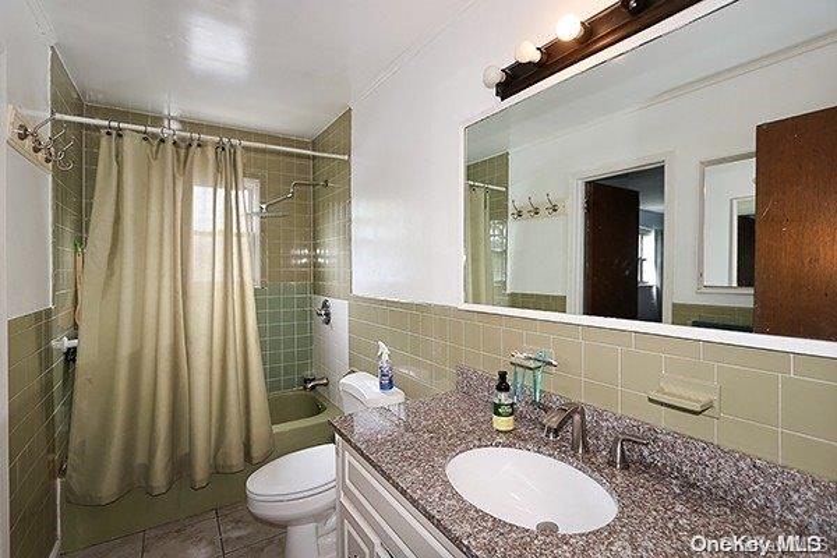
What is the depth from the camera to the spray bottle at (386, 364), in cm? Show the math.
Edge pixels: (382, 341), (387, 392)
Physical span across the line of sight ≈ 23.3 cm
Apparent span = sqrt((387 - 382)^2 + (392 - 341)^2) = 51 px
Focal length ≈ 380 px
Distance = focal length * physical span / apparent span = 380 * 23.3 / 51 = 173.6 cm
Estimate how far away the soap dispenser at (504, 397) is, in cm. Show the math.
Edge pixels: (503, 370), (503, 432)
Physical span across the line of sight ≈ 18.9 cm
Apparent span = 432 - 370 = 62 px
Distance = focal length * physical span / apparent span = 380 * 18.9 / 62 = 115.8 cm
